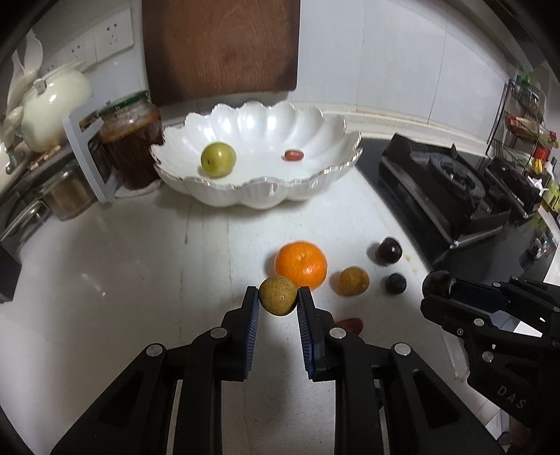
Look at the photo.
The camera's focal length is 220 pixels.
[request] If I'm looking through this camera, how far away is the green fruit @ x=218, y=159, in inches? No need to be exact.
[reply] 10 in
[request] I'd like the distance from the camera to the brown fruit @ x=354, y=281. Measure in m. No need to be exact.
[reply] 0.17 m
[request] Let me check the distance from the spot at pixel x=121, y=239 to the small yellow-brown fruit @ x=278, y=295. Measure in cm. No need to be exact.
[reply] 23 cm
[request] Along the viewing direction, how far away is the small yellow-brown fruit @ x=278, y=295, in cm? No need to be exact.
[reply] 11 cm
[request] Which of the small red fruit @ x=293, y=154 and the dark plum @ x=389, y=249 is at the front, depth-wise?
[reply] the dark plum
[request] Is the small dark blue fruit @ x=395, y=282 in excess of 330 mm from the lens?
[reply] no
